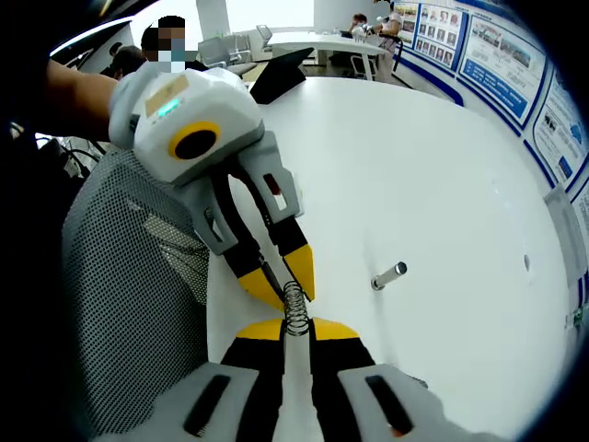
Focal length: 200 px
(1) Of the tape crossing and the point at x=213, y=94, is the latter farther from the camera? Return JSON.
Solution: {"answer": null}
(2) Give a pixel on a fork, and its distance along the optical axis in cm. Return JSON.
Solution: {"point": null, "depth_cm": null}
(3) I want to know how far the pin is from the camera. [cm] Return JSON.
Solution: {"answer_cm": 15.9}
